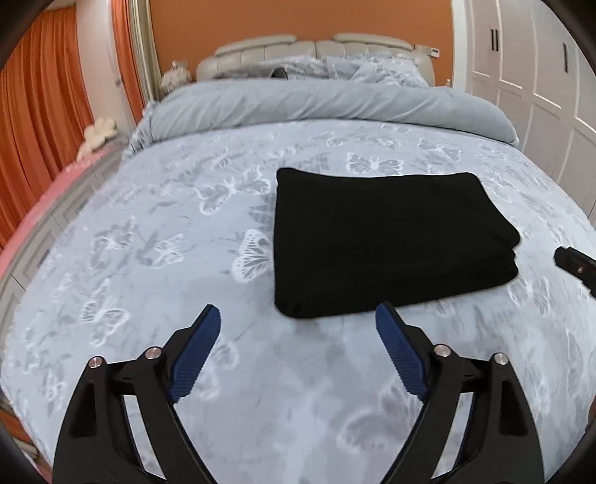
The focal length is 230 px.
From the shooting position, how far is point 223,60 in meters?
1.235

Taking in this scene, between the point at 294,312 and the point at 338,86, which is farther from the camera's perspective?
the point at 338,86

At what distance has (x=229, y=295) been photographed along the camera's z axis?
24.6 centimetres

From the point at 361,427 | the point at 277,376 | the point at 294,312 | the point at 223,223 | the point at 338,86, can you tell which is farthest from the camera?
the point at 338,86

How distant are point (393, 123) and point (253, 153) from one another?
1.673ft

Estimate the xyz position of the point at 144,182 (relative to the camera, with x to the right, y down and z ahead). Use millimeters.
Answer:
(-414, -162, 512)

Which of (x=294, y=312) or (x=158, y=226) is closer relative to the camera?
(x=294, y=312)

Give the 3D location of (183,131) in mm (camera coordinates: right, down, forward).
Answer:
(-463, -454, 783)

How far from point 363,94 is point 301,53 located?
38.38 inches

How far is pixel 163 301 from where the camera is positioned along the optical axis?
24.3 centimetres

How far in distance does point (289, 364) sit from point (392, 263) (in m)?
0.134

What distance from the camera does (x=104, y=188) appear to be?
563mm

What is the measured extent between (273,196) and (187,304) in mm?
224

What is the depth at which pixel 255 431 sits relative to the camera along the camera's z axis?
141 mm

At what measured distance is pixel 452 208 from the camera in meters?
0.242

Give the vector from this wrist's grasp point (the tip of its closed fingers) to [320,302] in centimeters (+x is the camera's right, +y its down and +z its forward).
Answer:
(2.2, 2.0, 7.1)

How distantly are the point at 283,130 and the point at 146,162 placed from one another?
49.7 cm

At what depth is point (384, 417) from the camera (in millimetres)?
139

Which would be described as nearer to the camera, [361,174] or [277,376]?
[277,376]

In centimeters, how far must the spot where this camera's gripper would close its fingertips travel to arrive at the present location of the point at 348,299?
8.7

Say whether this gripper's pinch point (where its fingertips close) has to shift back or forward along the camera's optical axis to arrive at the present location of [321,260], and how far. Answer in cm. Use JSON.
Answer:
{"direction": "forward", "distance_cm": 8.5}

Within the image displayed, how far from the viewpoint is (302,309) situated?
0.674 ft

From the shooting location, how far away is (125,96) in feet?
3.778

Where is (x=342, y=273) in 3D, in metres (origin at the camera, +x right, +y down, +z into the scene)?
(0.041, 0.029, 0.203)

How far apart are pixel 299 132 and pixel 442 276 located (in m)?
0.580

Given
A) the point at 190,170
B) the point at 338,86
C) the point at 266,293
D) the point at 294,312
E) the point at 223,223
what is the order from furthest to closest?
the point at 338,86
the point at 190,170
the point at 223,223
the point at 266,293
the point at 294,312

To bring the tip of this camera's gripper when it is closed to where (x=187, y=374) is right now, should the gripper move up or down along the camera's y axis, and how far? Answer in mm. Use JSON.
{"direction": "down", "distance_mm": 17}
